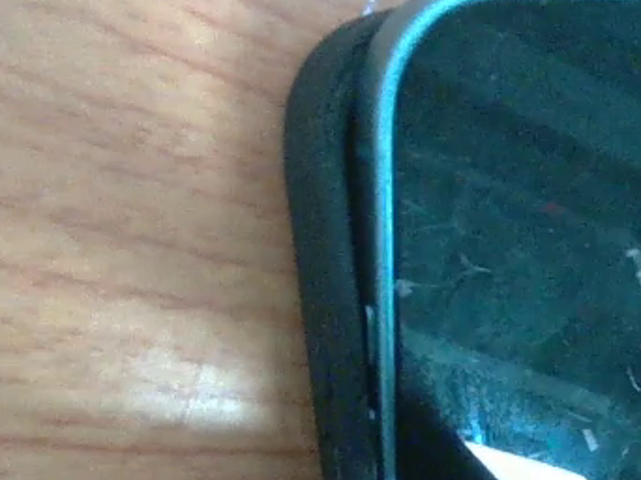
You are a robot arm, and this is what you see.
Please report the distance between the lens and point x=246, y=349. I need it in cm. roughly 8.3 cm
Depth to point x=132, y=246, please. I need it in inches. roughly 2.9 in
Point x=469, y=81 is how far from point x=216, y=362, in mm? roughly 40 mm
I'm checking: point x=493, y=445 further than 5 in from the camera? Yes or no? no
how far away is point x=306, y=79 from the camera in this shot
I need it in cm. roughly 7.9 cm
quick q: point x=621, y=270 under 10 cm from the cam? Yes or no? yes
